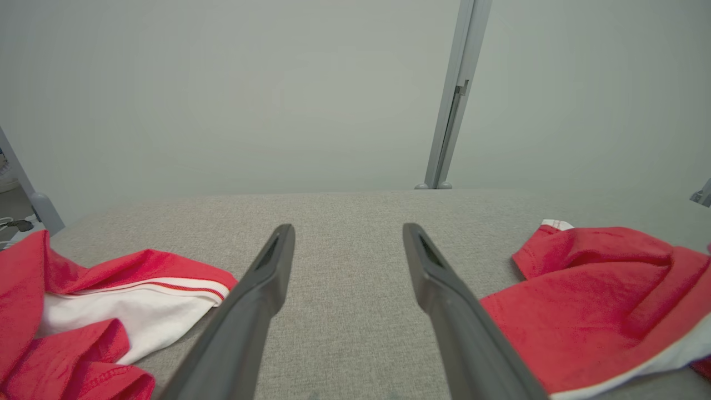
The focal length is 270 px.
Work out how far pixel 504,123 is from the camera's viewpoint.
27.4 in
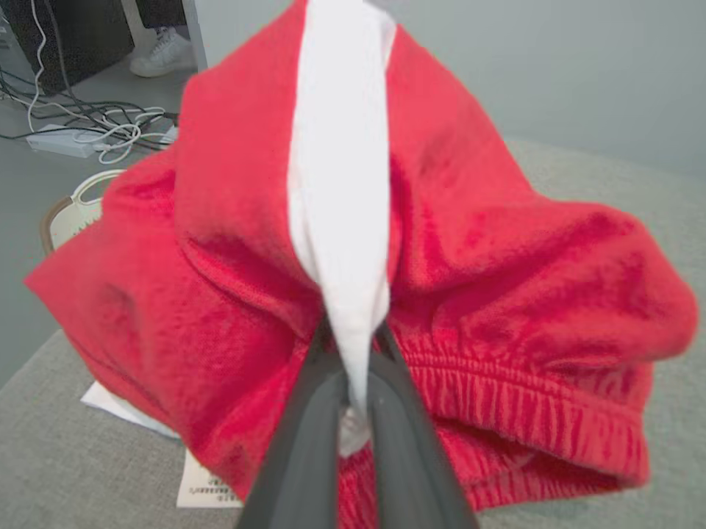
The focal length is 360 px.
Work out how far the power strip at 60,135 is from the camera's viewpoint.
40.7 in
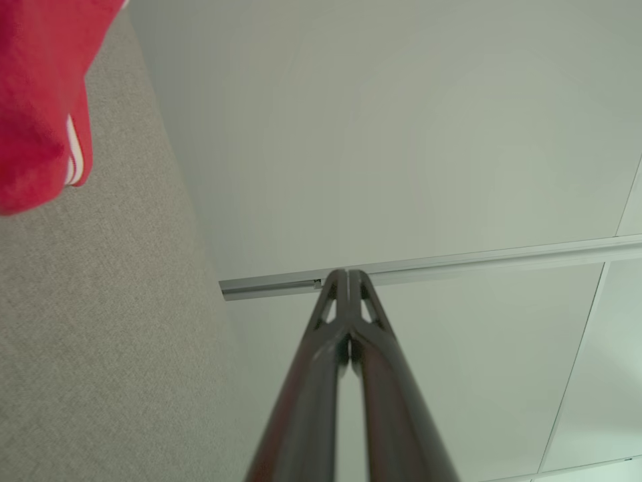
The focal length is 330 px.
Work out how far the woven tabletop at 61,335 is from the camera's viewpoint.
7.7 in
